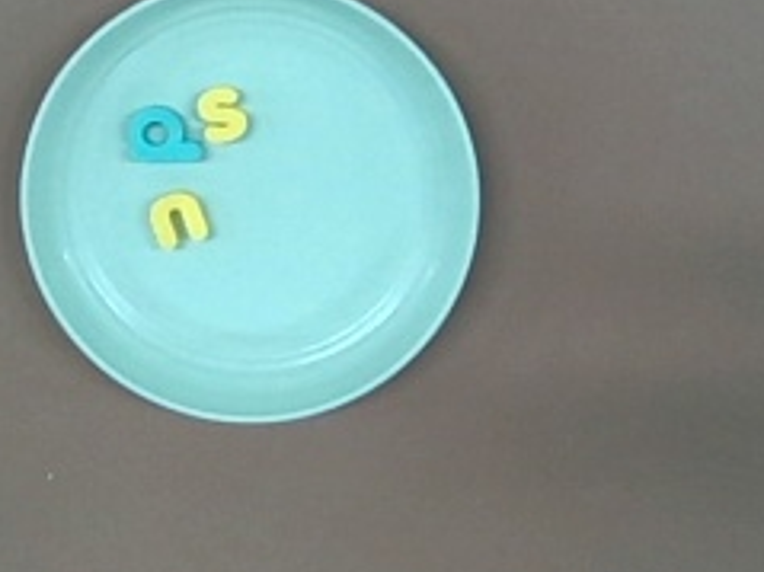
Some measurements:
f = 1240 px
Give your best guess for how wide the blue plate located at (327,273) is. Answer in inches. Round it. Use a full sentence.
The blue plate located at (327,273) measures 8 inches across.

